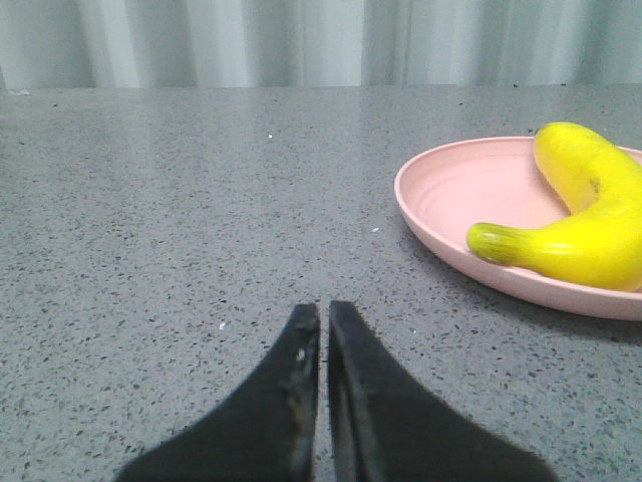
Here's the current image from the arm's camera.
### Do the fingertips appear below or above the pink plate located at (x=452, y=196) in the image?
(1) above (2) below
2

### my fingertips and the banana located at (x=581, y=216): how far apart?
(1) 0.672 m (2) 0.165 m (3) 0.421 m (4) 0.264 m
2

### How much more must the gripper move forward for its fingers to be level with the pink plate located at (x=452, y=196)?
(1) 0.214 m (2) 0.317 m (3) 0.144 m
1

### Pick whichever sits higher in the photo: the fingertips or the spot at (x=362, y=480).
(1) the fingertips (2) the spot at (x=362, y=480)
1

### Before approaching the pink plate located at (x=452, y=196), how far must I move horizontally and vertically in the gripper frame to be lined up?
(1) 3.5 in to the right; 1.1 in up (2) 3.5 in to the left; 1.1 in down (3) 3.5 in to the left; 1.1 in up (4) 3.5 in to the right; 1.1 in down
4

